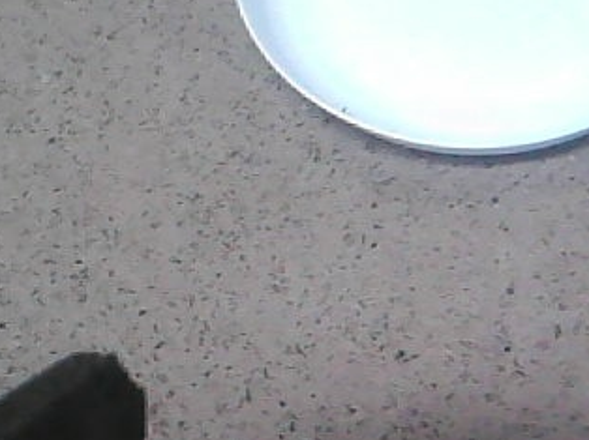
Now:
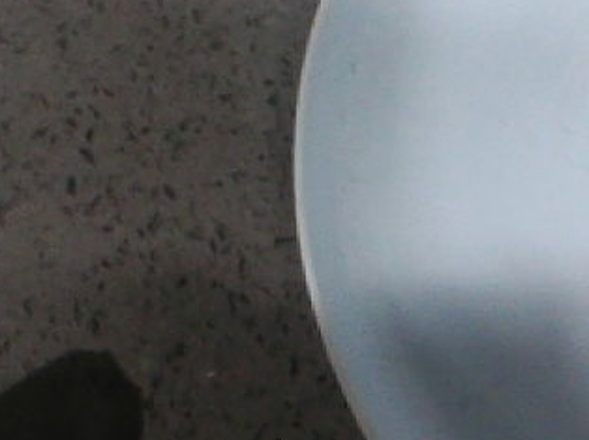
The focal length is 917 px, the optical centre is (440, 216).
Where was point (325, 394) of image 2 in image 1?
[263, 79]
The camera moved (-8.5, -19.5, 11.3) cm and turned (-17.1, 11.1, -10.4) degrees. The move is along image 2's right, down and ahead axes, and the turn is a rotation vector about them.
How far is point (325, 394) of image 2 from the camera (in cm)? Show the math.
Same point in image 1: (263, 79)
Lens distortion: small
Corrected for the turn = (263, 79) rotated by (17.1, -11.1, 10.4) degrees = (99, -295)
Disparity in y = -295 - 394 = -689 px
Pixels from centre = -295 - 216 = -511 px
Depth = (focal length × move down - pixels from centre × move ahead) / disparity = (917 × (-19.5) - (-511) × 11.3) / (-689) = (-17881.5 - (-5774.3)) / (-689) = -12107.2 / (-689) = 17.6 cm
